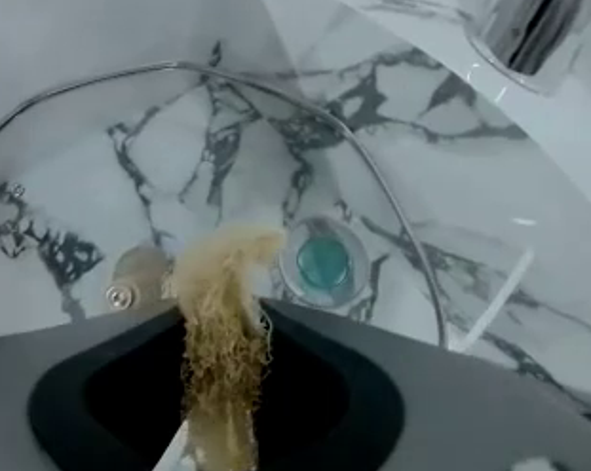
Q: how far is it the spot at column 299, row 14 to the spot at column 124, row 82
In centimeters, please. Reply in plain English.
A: Best guess: 16cm.
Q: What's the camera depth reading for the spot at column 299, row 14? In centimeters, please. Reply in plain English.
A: Its depth is about 13cm.
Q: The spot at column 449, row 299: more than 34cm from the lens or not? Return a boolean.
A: false
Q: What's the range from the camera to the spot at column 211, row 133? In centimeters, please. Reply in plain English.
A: It's roughly 22cm from the lens.
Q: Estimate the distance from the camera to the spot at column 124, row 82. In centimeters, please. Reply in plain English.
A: Its depth is about 18cm.
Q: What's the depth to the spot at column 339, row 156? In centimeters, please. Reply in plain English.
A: Depth: 19cm.
